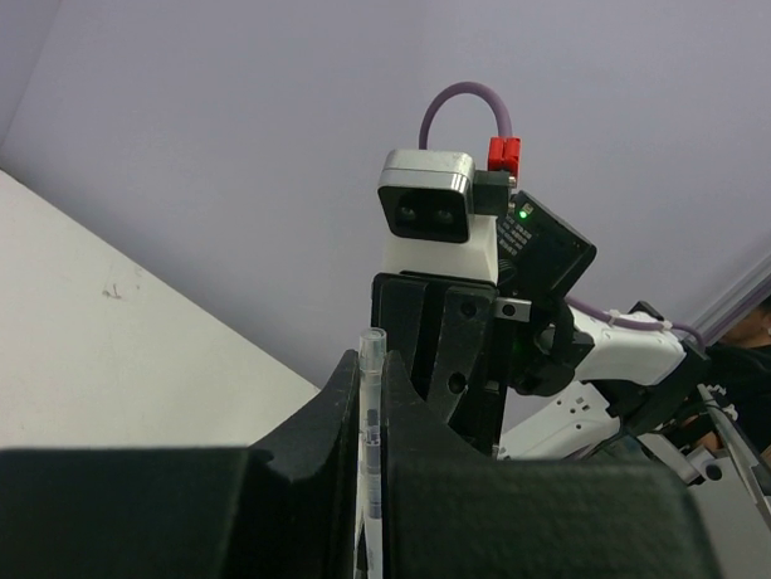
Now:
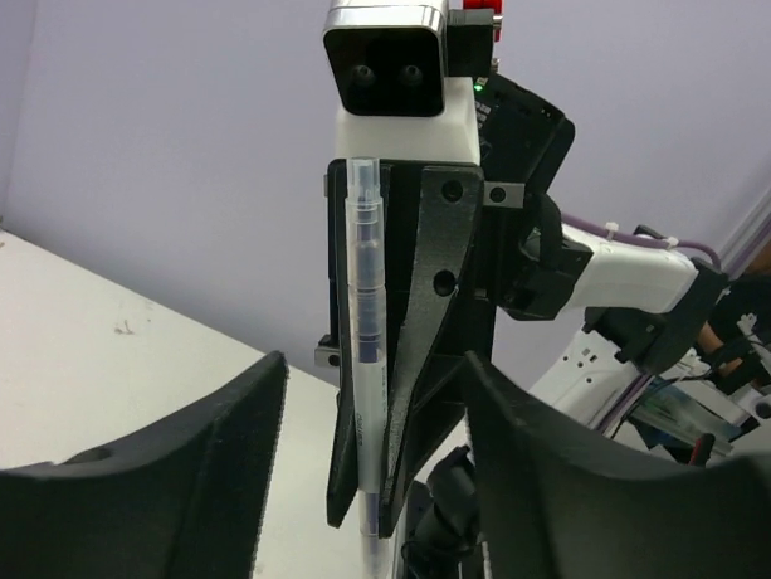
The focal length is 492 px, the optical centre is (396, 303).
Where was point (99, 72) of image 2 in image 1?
[132, 27]
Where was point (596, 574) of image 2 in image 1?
on the gripper
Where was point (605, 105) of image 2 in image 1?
[623, 160]
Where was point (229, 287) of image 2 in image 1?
[223, 267]
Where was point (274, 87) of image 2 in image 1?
[309, 79]
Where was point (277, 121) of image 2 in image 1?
[305, 112]
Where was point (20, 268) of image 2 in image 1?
[12, 211]
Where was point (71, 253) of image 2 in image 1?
[63, 204]
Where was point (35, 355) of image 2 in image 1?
[19, 305]
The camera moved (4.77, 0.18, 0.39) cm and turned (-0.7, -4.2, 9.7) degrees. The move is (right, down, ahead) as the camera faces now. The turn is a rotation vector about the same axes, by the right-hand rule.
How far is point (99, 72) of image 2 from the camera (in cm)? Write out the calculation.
In image 1: (132, 27)
Lens distortion: small
With the camera's turn undone = (132, 27) rotated by (0.7, 4.2, -9.7) degrees = (134, 74)
Shift in x = 134 - 99 = 35 px
Pixels from centre = 134 - 396 = -262 px
Depth = (focal length · move right - pixels from centre · move ahead) / shift = (492 · 4.77 - (-262) · 0.39) / 35 = (2346.84 - (-102.18)) / 35 = 2449.02 / 35 = 70.0 cm
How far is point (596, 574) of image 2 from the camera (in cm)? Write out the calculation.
In image 1: it moves with the camera, so can't triangulate
Depth by eye ≈ 6.4 cm
